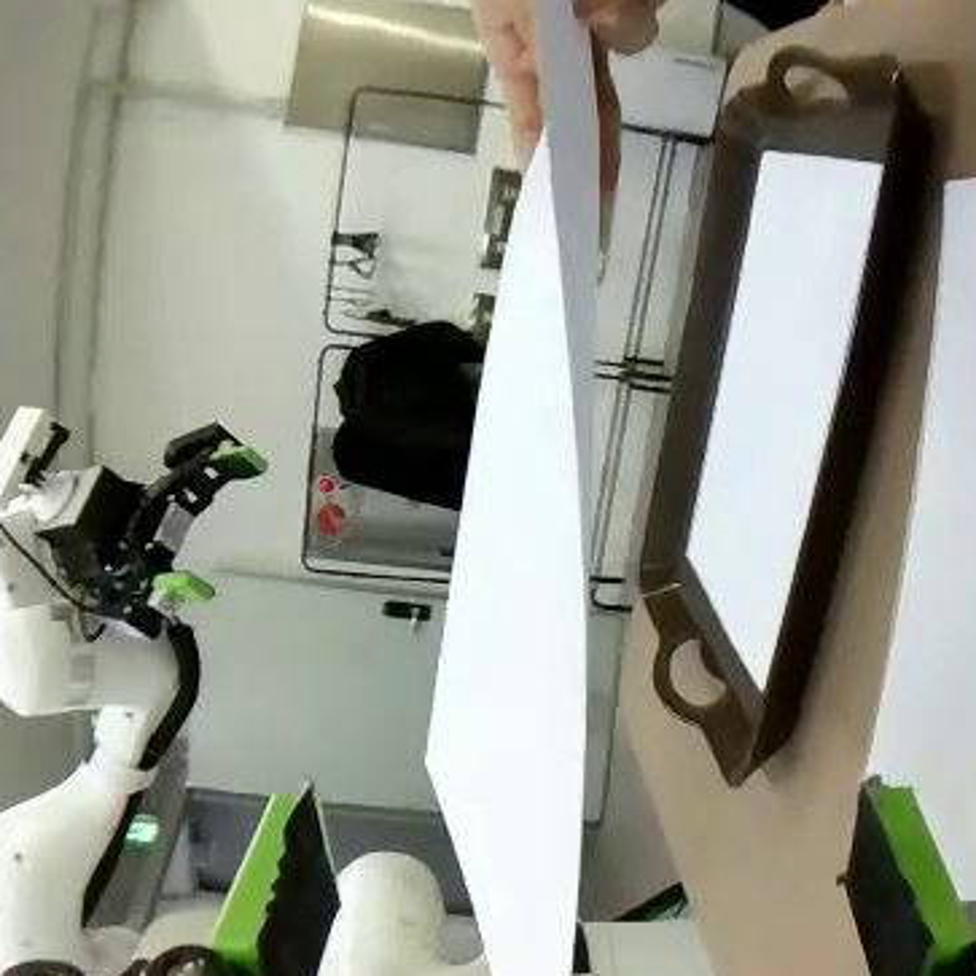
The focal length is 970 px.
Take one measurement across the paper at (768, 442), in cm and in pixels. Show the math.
Real size ≈ 29.9 cm
Endpoints: (731, 637), (823, 157)
Apparent size = √((823 - 731)² + (637 - 157)²) = 489 px
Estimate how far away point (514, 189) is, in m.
3.976
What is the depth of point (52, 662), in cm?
66.4
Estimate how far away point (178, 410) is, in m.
4.148
